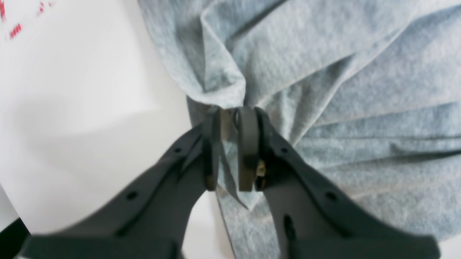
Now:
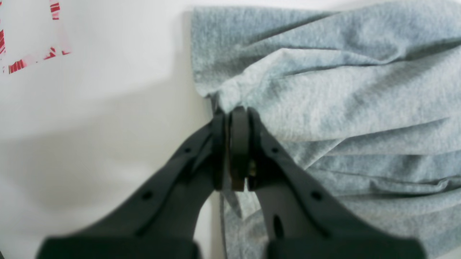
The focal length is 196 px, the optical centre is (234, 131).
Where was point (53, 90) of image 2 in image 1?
[52, 52]
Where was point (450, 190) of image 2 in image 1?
out of view
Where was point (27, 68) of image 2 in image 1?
[25, 31]
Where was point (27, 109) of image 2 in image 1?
[35, 76]
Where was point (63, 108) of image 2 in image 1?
[65, 70]
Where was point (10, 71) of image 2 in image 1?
[11, 37]
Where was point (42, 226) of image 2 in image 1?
[72, 189]
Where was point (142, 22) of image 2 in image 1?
out of view
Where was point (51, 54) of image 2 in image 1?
[42, 12]
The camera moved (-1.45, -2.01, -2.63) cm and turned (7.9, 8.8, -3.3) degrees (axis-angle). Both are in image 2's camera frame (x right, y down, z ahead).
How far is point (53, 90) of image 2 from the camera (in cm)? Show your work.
In image 1: (52, 52)
Lens distortion: small
Corrected for the turn = (52, 52) rotated by (-7.9, -8.8, 3.3) degrees = (4, 59)
Disparity in x = 4 - 53 = -49 px
Pixels from centre = 4 - 234 = -230 px
Depth = (focal length · move right - pixels from centre · move ahead) / disparity = (196 · (-1.45) - (-230) · (-2.63)) / (-49) = (-284.2 - 604.9) / (-49) = -889.1 / (-49) = 18.1 cm
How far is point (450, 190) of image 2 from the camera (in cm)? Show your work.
In image 1: out of view, so can't triangulate
Depth by eye ≈ 16.4 cm
